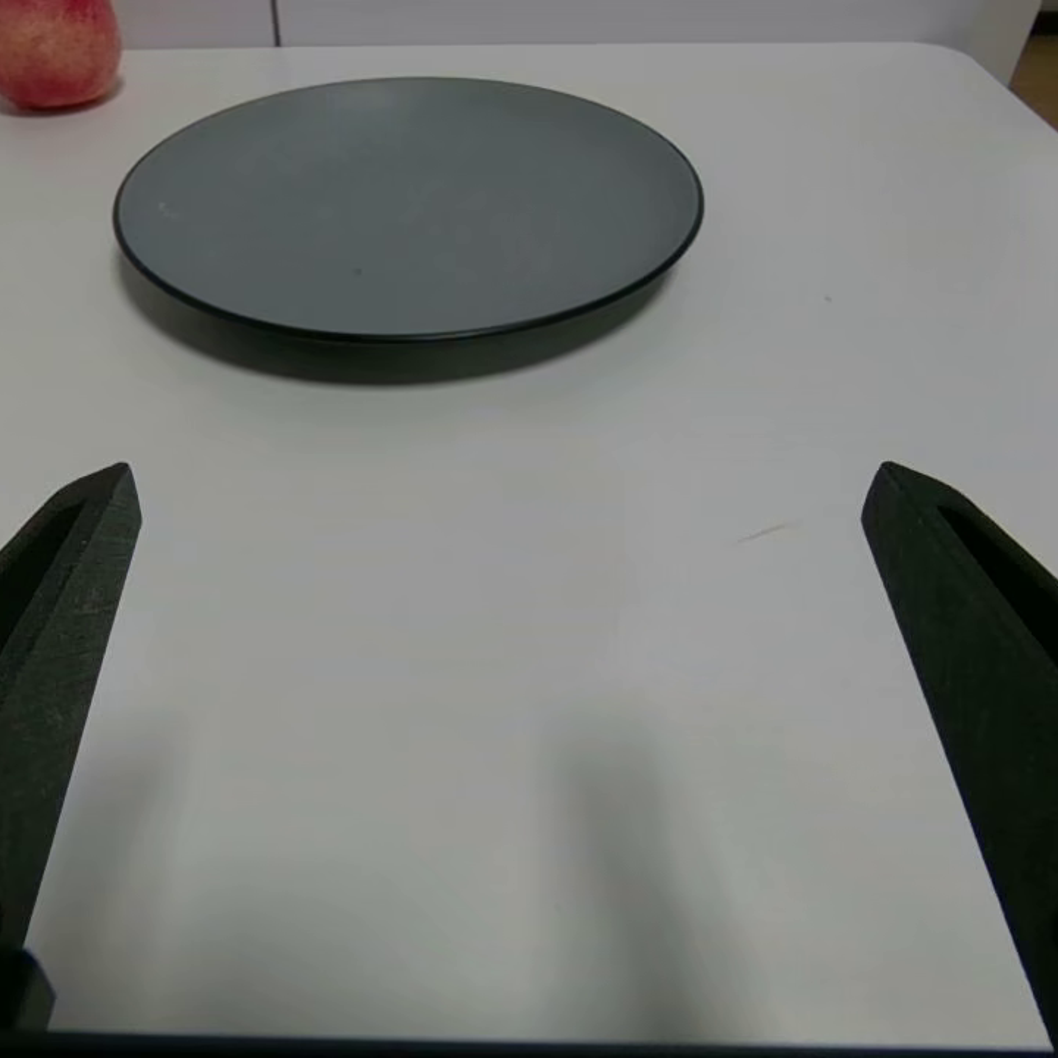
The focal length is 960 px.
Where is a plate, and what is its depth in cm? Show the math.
Pixel: (404, 207)
Edges: (115, 210), (701, 210)
Apparent span = 701 - 115 = 586 px
Real span ≈ 21.8 cm
Distance = focal length × real span / apparent span = 960 × 21.8 / 586 = 35.7 cm
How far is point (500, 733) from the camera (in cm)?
22.1
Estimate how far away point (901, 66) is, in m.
0.538
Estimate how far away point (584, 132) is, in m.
0.419
